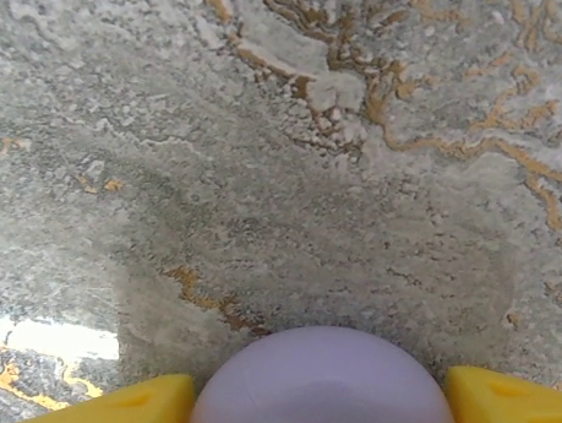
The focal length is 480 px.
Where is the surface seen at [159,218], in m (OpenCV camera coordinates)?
(-0.021, 0.001, 0.085)

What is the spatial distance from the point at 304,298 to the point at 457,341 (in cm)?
3.1

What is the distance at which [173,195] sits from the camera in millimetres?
83

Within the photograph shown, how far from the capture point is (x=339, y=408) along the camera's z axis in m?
0.074

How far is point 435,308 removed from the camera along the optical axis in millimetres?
88

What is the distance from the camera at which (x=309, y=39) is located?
0.074 meters

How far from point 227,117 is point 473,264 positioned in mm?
51

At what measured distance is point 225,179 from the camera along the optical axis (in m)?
0.082

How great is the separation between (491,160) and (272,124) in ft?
0.123

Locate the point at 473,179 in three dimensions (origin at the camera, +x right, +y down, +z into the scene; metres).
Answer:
(0.033, -0.005, 0.080)

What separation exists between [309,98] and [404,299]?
0.041m

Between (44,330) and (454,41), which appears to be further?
(44,330)

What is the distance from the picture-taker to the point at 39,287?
0.091 metres

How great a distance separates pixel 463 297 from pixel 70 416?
0.228 ft

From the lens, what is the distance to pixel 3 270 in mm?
90

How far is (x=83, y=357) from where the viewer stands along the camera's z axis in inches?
3.75

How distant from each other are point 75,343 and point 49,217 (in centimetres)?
2.6

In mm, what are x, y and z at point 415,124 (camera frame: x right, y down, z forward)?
(22, -14, 77)

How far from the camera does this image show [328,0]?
72 mm
